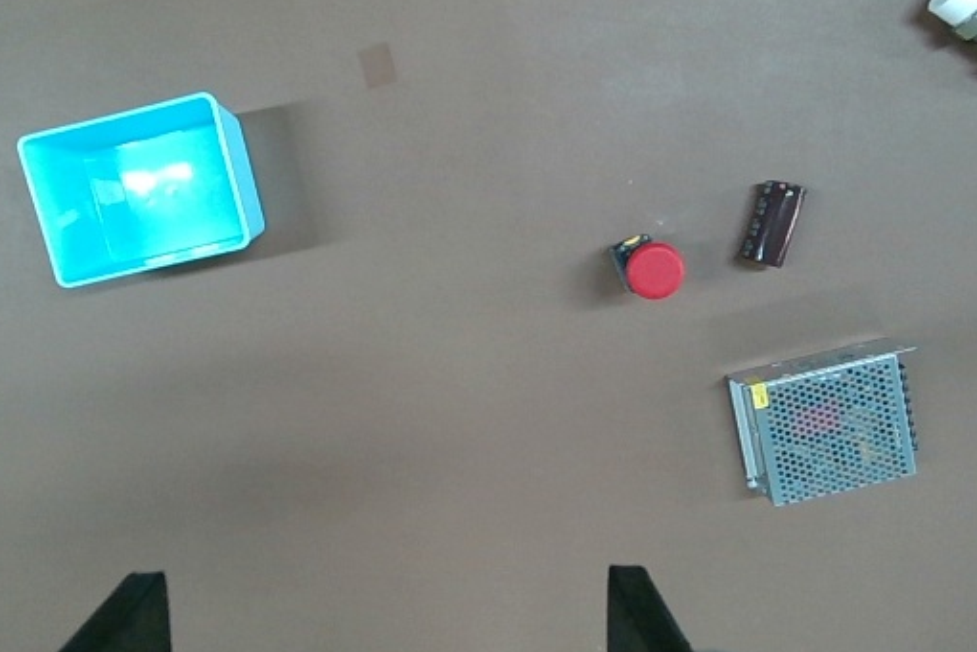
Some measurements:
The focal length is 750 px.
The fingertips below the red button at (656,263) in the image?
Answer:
Yes.
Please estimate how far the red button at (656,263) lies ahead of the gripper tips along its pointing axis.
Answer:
34.4 cm.
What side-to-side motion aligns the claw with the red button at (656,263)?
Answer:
Should be 15.6 cm to the right.
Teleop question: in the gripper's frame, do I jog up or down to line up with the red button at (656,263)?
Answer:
It's up.
